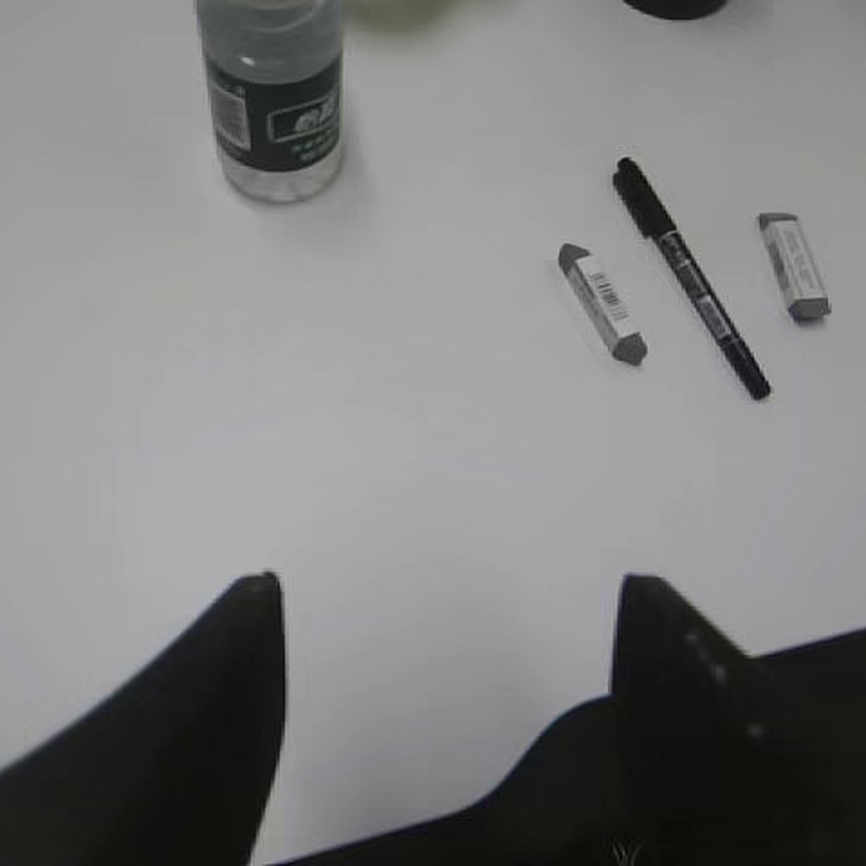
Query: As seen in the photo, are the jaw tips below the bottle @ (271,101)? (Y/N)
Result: Y
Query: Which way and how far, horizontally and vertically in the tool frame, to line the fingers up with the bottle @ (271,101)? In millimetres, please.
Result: 69 mm to the left, 59 mm up
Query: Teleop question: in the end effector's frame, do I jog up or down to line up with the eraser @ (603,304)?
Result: down
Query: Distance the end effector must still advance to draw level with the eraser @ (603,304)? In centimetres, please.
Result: 28.9 cm
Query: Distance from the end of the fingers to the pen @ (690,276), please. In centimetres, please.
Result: 33.6 cm
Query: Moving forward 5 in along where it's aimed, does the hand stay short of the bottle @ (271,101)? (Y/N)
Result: Y
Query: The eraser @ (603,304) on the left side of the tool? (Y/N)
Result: N
